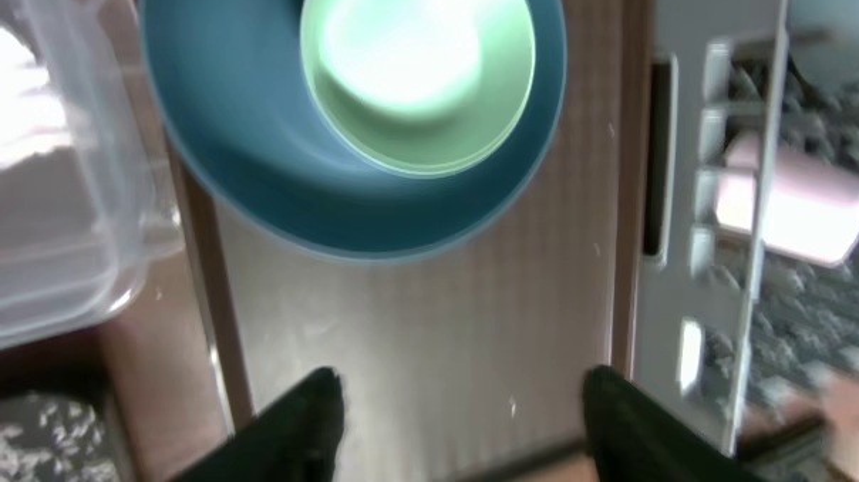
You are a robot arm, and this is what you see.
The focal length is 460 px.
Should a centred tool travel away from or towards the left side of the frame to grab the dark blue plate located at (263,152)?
towards
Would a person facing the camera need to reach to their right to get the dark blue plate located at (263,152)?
yes
